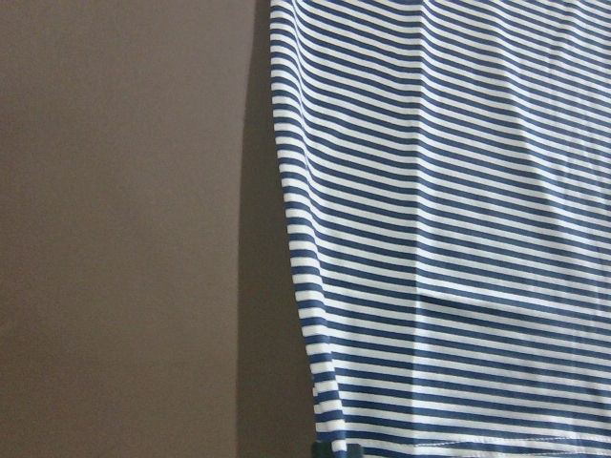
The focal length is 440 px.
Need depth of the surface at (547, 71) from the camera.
254 mm
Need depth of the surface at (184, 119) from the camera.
193 mm
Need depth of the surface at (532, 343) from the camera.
223 mm
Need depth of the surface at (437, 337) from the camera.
209 mm
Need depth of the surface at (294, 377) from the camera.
188 mm
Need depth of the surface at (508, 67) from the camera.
243 mm
